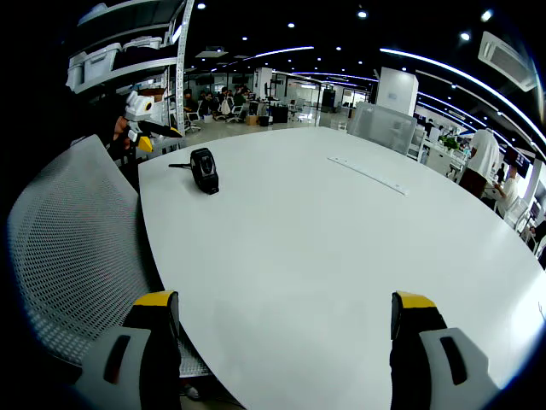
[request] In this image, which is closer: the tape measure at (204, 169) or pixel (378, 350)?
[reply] pixel (378, 350)
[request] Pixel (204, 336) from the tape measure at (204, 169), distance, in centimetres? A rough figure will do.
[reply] about 32 cm
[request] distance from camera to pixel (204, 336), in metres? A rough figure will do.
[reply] about 0.15 m
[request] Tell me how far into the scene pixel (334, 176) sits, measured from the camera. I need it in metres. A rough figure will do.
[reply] about 0.49 m
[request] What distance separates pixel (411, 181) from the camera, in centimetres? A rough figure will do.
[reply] about 54 cm
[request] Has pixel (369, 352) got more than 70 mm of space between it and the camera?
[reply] yes
